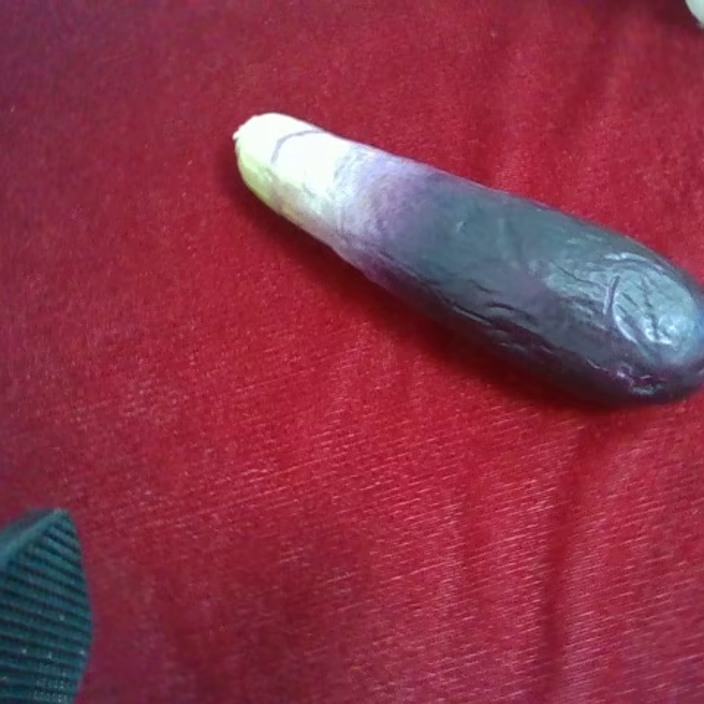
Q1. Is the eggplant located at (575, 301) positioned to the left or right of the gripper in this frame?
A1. Right.

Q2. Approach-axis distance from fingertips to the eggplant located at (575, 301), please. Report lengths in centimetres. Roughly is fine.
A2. Approx. 11 centimetres.

